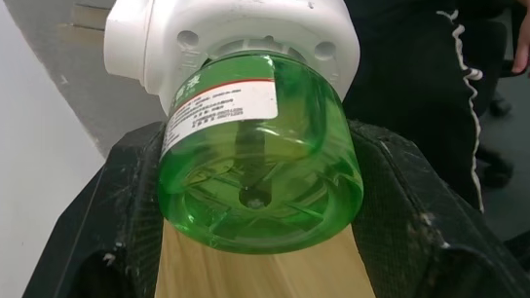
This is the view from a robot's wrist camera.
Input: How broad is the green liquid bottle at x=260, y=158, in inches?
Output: ~1.5 inches
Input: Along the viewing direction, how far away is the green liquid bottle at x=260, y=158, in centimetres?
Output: ~6.9 centimetres
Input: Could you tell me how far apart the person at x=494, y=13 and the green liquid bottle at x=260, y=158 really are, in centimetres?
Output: ~104.8 centimetres
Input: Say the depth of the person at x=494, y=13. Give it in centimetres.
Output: ~88.0 centimetres
